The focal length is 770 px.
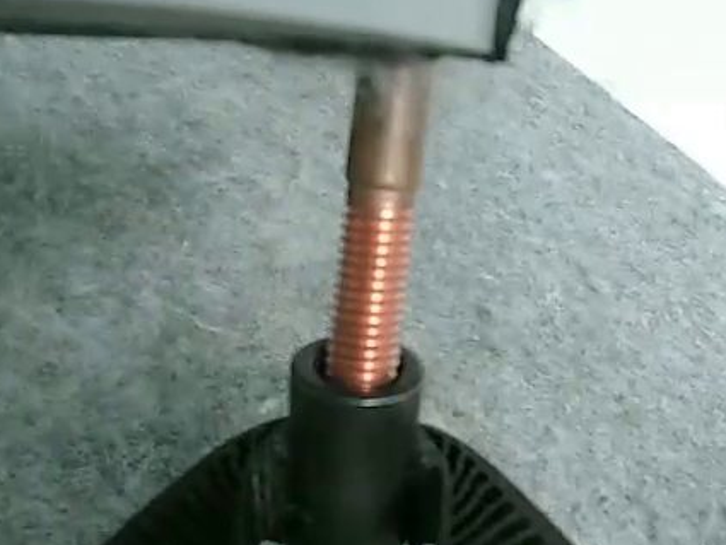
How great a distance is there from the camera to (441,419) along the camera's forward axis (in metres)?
0.250

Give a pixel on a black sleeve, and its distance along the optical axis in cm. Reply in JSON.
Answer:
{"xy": [354, 482], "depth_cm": 10.8}

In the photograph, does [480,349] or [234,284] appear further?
[480,349]

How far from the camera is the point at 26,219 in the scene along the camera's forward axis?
246 mm

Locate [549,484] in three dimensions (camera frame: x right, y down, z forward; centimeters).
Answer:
(6.1, 6.9, 24.8)

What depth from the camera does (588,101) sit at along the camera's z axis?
44.3cm

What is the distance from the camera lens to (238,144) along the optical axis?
12.04 inches

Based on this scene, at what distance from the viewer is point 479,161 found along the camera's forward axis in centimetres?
36.0

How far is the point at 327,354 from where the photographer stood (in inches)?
4.52

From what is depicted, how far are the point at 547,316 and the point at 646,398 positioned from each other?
0.049m

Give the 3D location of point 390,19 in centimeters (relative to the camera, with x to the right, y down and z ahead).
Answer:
(0.3, -2.4, 7.4)

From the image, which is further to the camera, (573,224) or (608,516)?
(573,224)

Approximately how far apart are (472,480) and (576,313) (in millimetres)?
216

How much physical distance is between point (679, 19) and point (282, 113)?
0.238m

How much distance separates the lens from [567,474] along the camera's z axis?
0.253 meters

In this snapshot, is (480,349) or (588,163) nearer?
(480,349)

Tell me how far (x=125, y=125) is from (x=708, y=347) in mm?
255

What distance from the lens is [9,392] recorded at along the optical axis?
206mm
